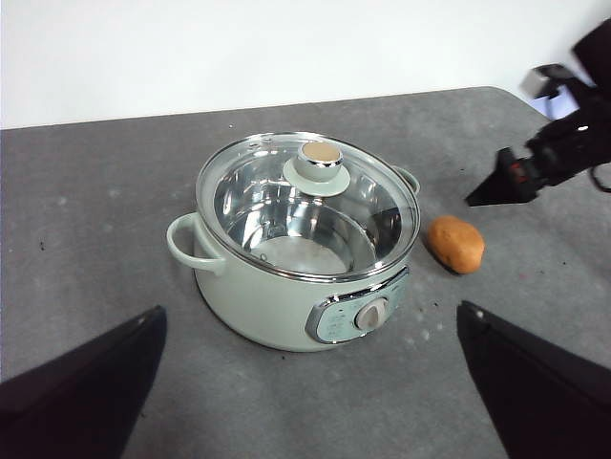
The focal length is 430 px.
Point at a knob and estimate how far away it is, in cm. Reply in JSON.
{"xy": [372, 315], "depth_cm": 42.3}
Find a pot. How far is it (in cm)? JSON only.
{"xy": [304, 225], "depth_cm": 59.0}
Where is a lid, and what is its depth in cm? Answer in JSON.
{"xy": [306, 206], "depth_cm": 57.0}
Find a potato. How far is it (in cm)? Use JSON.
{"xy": [456, 244], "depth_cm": 58.9}
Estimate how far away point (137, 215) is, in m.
0.590
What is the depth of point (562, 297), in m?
0.609
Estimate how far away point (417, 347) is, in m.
0.511
